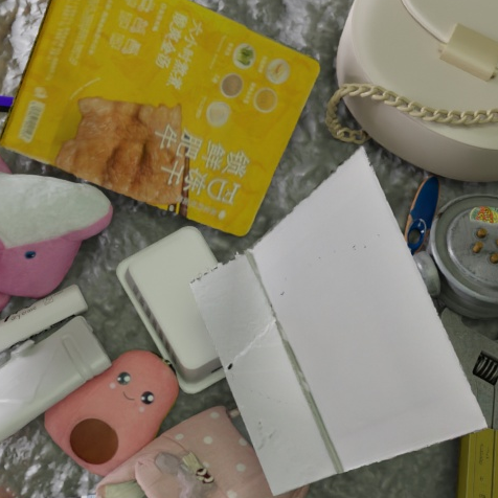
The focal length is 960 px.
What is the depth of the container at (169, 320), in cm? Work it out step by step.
Edges: (148, 245), (223, 378)
Actual size ~ 12.5 cm
Size in pixels = sqrt((223 - 148)**2 + (378 - 245)**2) = 153 px
Depth = focal length * actual size / size in pixels = 960 * 12.5 / 153 = 78.4 cm
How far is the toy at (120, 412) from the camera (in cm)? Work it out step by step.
Edges: (63, 451), (172, 369)
Actual size ~ 11.0 cm
Size in pixels = sqrt((172 - 63)**2 + (451 - 369)**2) = 136 px
Depth = focal length * actual size / size in pixels = 960 * 11.0 / 136 = 77.6 cm
